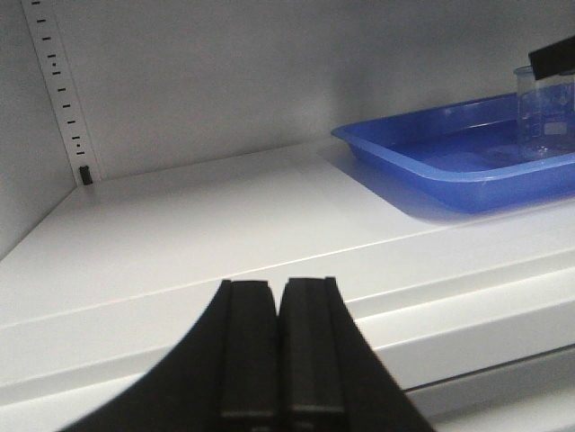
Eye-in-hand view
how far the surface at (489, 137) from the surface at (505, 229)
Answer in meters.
About 0.238 meters, straight-line.
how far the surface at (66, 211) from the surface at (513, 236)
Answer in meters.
About 0.416 meters, straight-line.
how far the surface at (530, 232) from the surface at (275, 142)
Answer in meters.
About 0.395 meters, straight-line.
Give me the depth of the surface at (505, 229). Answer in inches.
Approximately 10.4 inches.
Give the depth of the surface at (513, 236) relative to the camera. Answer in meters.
Estimated at 0.255 meters.
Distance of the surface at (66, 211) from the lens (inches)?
Somewhere near 18.5 inches.
